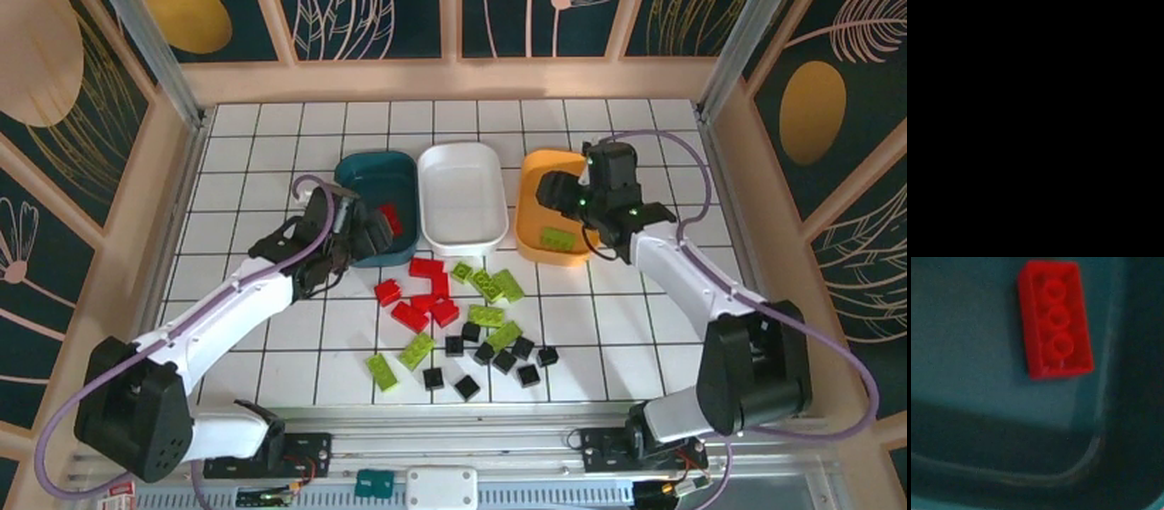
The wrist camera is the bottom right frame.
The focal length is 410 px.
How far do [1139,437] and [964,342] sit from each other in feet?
0.358

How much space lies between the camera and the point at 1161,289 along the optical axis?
24.1cm

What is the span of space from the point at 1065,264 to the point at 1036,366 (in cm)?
6.1

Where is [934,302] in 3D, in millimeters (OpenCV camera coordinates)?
(-58, -46, 230)

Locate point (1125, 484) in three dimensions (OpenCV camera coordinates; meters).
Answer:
(0.045, 0.051, 0.212)

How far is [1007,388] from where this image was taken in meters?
0.236

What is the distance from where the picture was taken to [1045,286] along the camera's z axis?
0.762 ft

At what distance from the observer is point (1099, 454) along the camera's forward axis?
24.4cm

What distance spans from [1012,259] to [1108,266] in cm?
6.6

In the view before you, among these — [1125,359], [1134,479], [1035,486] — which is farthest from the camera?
[1125,359]

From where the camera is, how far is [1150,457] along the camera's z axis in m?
0.210

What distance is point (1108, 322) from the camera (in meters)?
0.267

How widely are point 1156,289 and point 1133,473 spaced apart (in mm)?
109

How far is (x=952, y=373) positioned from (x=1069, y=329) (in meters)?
0.070

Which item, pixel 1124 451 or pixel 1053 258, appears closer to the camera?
pixel 1124 451

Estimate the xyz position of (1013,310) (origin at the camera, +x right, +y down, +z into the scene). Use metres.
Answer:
(-0.014, -0.043, 0.246)

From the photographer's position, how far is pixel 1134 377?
0.799 feet

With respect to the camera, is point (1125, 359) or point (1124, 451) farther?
point (1125, 359)

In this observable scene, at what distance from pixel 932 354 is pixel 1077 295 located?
0.089 m

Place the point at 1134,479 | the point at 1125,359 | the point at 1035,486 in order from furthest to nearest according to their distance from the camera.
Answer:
the point at 1125,359 → the point at 1035,486 → the point at 1134,479

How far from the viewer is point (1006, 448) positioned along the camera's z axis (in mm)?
230

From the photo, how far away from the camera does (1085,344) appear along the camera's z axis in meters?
0.234
